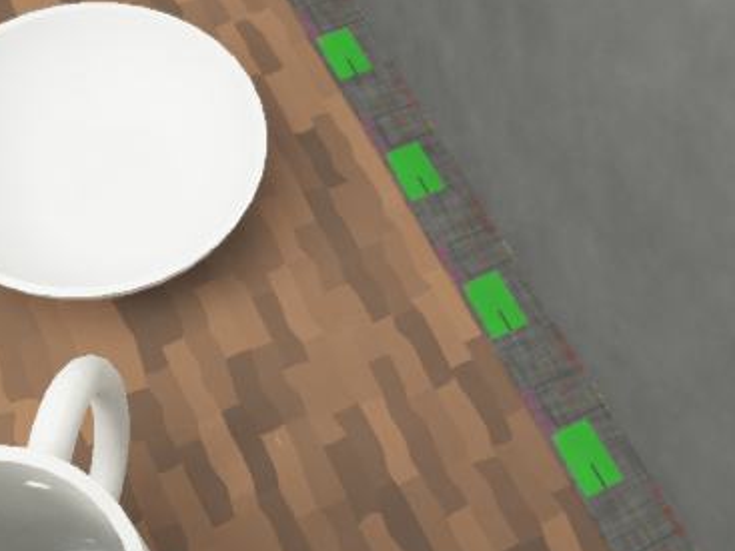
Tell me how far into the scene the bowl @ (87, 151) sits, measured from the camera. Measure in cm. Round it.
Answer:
34
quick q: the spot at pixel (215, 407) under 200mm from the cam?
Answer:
Nope
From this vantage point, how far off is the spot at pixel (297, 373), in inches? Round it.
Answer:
12
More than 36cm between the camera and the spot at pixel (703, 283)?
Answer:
Yep
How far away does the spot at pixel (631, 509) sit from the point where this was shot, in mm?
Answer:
968
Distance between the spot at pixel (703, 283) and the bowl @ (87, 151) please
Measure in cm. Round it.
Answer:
59
